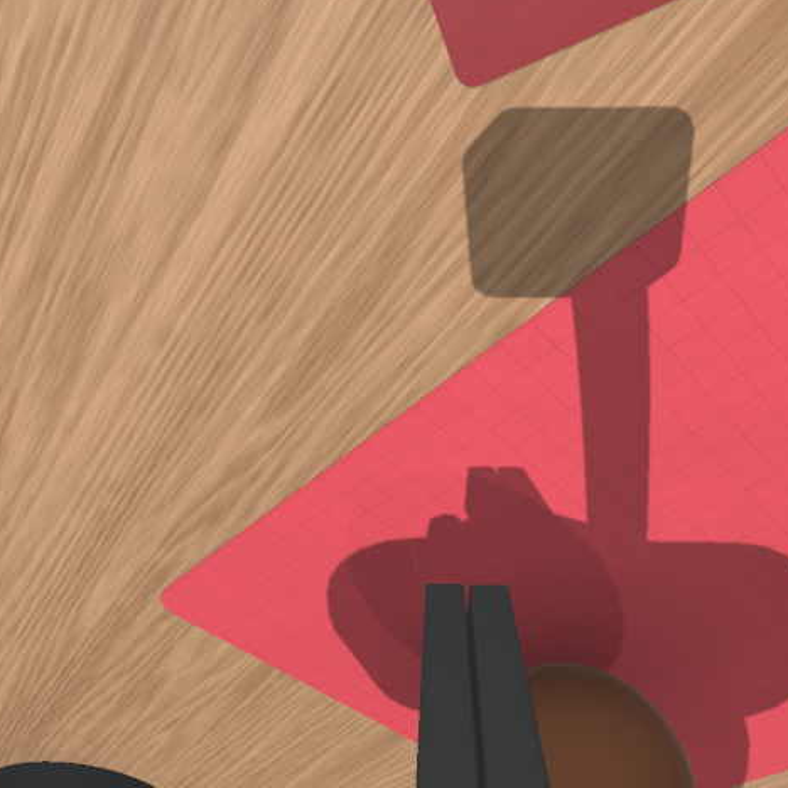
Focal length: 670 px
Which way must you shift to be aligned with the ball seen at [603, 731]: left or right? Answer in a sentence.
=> To grasp the ball seen at [603, 731], the jaws have to slide right.
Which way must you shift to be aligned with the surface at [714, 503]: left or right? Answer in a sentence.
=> To grasp the surface at [714, 503], the jaws have to slide right.
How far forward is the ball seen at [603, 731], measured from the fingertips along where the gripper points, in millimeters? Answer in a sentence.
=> The approach-axis offset between the TCP and the ball seen at [603, 731] is 19 millimeters.
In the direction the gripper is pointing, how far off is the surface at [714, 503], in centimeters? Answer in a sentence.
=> Along where the gripper points, the separation between its tips and the surface at [714, 503] is 5.4 centimeters.
